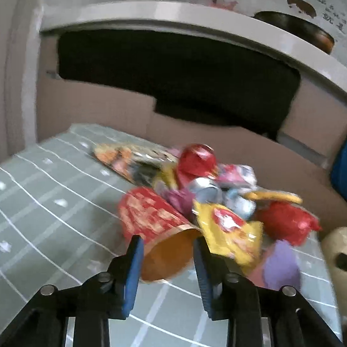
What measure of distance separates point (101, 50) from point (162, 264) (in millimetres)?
493

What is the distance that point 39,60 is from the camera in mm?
469

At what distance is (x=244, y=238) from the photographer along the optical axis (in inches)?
8.01

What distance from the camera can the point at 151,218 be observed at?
0.153 metres

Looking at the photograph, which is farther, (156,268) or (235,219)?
(235,219)

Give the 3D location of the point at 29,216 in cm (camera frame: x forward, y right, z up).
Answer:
(17.7, -17.0, -4.7)

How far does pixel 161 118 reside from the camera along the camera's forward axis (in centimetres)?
44.2

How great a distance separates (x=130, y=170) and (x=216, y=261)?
244 millimetres

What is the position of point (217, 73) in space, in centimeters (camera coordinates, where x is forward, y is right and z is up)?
(34.6, 9.0, 20.4)

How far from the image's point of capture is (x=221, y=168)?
346 millimetres

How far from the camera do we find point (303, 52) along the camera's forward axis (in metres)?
0.255

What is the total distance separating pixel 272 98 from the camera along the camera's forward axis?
33.0 cm

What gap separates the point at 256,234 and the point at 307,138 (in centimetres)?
27.7

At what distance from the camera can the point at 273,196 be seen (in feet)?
0.861

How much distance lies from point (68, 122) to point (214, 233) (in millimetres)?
560

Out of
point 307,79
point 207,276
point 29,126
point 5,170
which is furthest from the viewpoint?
point 29,126

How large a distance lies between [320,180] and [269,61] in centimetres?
29.2

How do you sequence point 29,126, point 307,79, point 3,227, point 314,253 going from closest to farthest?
point 3,227 → point 314,253 → point 307,79 → point 29,126

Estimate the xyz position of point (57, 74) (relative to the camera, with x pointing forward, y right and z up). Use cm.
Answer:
(47.7, -36.2, 32.7)

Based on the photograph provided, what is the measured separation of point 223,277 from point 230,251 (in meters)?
0.123

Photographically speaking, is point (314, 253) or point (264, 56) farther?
point (264, 56)

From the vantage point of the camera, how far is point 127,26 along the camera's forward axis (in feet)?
1.221

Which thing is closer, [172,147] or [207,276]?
[207,276]
